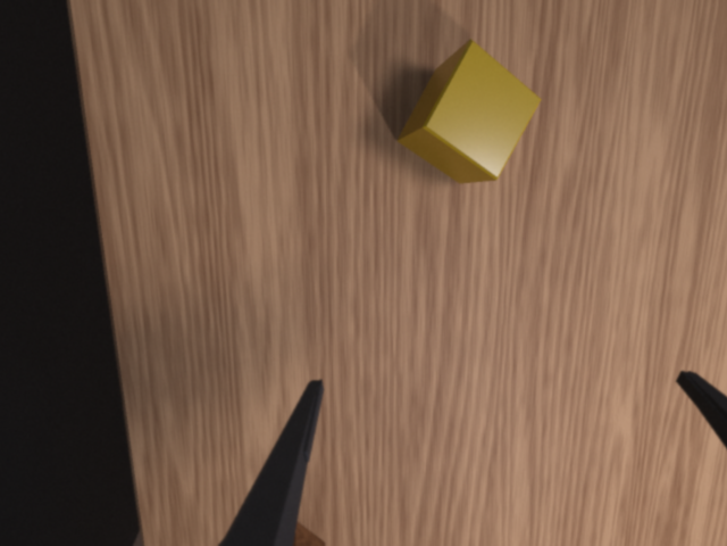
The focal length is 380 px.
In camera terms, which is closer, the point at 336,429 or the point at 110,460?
the point at 336,429

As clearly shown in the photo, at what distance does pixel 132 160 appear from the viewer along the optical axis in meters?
0.20

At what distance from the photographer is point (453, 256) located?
0.24 metres

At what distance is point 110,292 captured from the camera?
20.6cm

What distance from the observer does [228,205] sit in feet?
0.68

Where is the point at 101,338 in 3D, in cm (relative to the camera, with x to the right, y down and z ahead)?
(-59.0, 15.0, 94.5)

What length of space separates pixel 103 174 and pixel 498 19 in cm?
22.6

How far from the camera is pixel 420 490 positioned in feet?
0.87

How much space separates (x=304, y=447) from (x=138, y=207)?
167 millimetres

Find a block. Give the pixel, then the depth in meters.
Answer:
[469,116], 0.176 meters

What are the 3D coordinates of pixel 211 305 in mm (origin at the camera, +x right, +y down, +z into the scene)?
(-80, 18, 216)

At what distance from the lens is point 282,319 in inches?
8.84

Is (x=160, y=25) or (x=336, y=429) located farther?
(x=336, y=429)

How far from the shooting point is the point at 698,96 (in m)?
0.25

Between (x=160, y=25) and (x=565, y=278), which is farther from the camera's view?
(x=565, y=278)

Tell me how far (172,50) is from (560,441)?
0.35 metres

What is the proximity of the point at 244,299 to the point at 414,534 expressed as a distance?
0.21 m

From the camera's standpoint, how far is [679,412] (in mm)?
304
